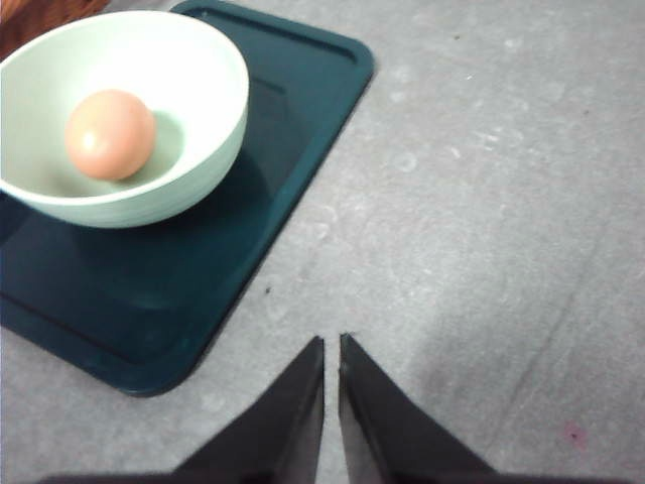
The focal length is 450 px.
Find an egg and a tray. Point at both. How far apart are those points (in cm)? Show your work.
Egg: at (111, 128), depth ≈ 23.2 cm
Tray: at (128, 303), depth ≈ 23.3 cm
Difference across the image ≈ 8.9 cm
Depth difference = 23.3 - 23.2 = 0.1 cm
Total distance = √(difference across the image² + depth difference²) = √(8.9² + 0.1²) = 8.9 cm
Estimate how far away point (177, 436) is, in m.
0.204
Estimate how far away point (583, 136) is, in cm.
29.3
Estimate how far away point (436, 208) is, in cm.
26.6
